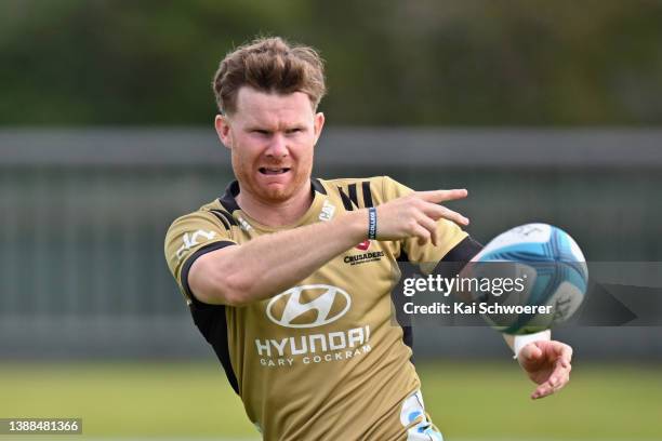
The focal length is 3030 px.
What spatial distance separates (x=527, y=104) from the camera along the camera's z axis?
48.7 m

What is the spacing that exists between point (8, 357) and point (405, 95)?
1844 centimetres

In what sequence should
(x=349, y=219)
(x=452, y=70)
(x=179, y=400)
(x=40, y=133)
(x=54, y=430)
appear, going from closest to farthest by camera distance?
(x=349, y=219) < (x=54, y=430) < (x=179, y=400) < (x=40, y=133) < (x=452, y=70)

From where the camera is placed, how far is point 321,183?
546 inches

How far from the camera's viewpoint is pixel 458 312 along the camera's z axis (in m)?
13.9

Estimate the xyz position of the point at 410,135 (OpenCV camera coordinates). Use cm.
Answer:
(85, -91, 3250)

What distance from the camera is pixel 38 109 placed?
48469 millimetres

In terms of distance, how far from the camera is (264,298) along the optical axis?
40.7ft

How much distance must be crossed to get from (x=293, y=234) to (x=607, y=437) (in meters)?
13.0

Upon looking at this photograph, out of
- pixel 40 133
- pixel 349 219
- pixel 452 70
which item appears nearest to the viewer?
pixel 349 219

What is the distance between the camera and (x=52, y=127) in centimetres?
4800

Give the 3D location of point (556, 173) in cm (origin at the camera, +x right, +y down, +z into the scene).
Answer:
(237, -49, 3184)

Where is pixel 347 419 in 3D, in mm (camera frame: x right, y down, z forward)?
(73, 864, 13109)

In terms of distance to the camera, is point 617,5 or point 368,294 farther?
point 617,5

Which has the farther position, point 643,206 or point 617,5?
point 617,5

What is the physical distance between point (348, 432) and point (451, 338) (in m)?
18.3

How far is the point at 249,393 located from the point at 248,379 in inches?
4.6

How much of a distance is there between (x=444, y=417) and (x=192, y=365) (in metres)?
6.13

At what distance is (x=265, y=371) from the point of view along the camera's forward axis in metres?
13.3

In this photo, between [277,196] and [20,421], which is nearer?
[277,196]

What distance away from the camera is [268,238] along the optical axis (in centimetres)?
1222

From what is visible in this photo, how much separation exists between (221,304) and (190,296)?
241 millimetres

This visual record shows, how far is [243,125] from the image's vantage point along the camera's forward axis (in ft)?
43.4
